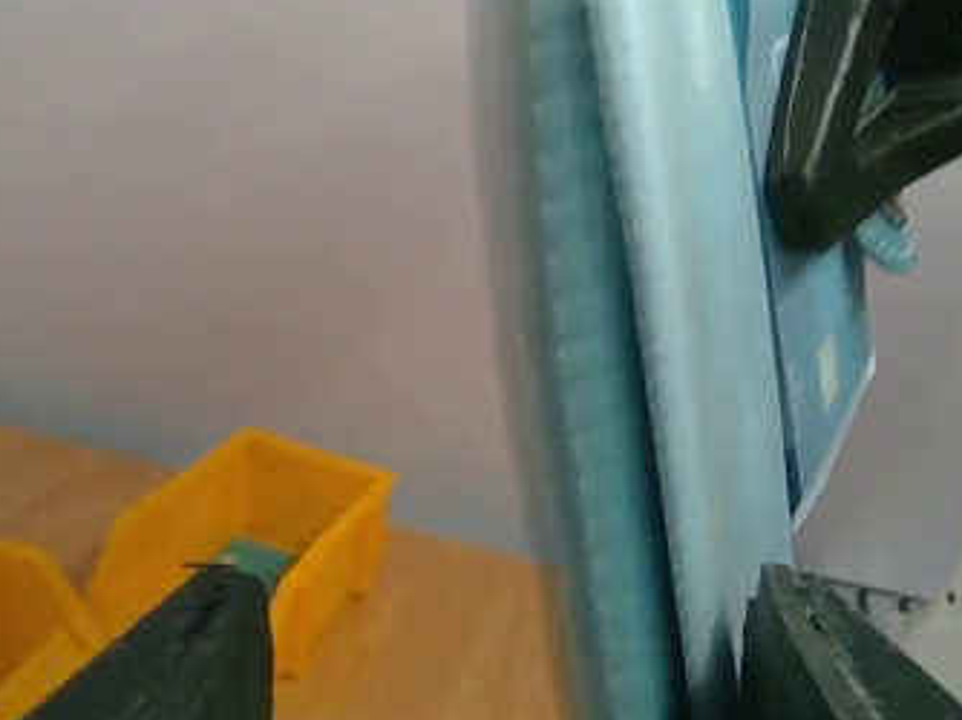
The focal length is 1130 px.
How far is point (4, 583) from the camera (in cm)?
61.6
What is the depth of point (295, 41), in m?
0.803
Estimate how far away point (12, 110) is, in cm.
86.5
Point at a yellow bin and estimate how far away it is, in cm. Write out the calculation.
Location: (280, 493)
Edges: (119, 517), (374, 577)
Span in pixels = √((374 − 119)² + (577 − 517)²) = 262 px
Physical span ≈ 17.0 cm
Distance = focal length × physical span / span in pixels = 1130 × 17.0 / 262 = 73.3 cm
